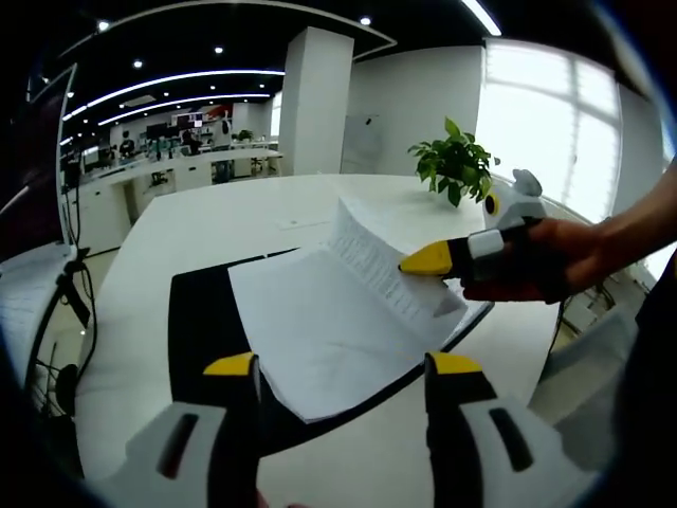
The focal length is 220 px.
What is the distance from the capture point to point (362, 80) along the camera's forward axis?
2.91 m

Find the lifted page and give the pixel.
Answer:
(365, 253)

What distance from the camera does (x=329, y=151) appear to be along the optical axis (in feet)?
9.48

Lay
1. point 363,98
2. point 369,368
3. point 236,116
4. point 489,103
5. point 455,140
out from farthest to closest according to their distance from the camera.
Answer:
point 236,116 → point 363,98 → point 489,103 → point 455,140 → point 369,368

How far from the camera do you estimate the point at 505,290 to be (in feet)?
0.58

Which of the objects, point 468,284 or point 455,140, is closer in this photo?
point 468,284

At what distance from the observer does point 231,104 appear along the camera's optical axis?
5.28 m

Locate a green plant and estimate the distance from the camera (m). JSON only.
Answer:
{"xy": [454, 164], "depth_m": 0.767}

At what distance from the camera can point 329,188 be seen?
2.926 ft

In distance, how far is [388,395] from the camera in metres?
0.20

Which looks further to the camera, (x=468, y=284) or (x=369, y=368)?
(x=369, y=368)

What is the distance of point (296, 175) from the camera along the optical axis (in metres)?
2.79

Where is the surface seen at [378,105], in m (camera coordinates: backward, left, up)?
(-2.827, -0.561, 2.270)

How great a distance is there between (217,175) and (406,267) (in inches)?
185.90

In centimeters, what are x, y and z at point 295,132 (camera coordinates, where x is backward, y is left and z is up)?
(-247.3, 57.4, 152.5)

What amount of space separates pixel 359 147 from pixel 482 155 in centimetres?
293.4

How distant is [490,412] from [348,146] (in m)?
3.93

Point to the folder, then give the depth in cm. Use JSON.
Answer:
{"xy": [201, 328], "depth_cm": 23.9}

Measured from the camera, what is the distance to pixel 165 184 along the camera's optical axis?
3626mm

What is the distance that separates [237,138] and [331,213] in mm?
5658
